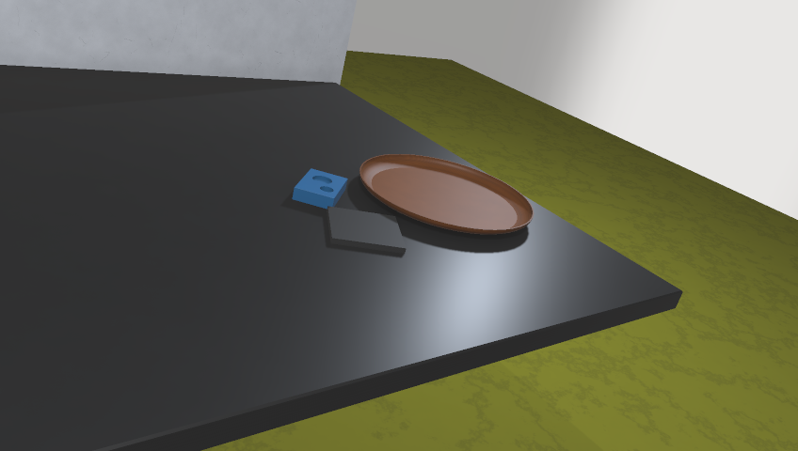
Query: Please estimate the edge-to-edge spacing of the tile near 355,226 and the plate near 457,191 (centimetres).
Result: 1
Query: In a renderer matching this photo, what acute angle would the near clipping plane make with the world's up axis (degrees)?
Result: 24
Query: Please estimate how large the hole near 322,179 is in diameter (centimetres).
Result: 3
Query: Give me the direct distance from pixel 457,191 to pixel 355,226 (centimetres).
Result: 26
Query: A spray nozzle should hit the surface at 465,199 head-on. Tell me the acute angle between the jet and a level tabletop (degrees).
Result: 90
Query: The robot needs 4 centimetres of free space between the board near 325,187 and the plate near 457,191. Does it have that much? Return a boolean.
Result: false
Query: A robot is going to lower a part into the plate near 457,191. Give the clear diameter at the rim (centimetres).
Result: 26
